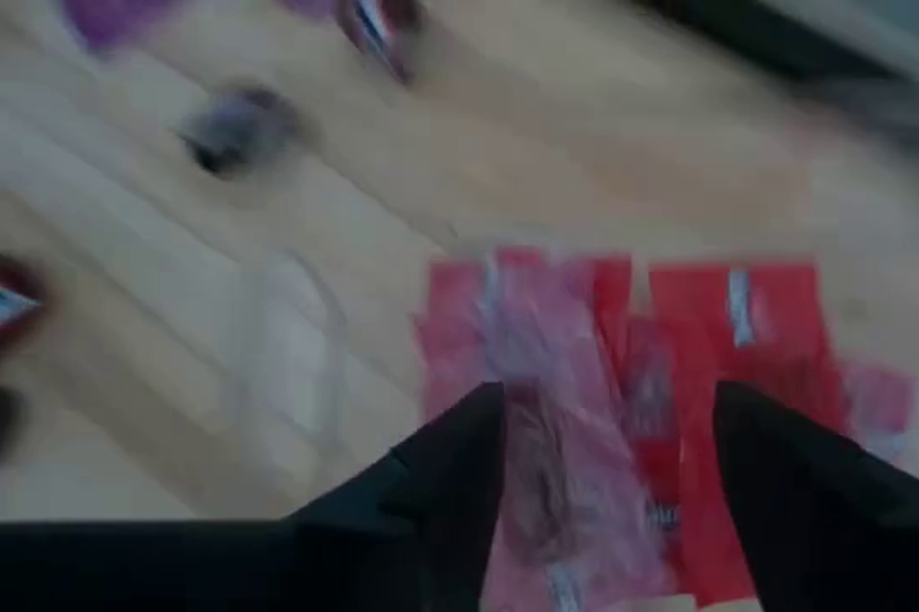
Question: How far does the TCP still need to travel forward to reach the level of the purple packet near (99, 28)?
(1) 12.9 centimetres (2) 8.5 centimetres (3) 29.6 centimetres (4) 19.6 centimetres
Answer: (4) 19.6 centimetres

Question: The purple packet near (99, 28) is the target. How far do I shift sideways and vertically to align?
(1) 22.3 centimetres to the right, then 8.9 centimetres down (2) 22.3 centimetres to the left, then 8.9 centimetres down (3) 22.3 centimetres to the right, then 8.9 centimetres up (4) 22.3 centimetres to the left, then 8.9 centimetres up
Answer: (4) 22.3 centimetres to the left, then 8.9 centimetres up

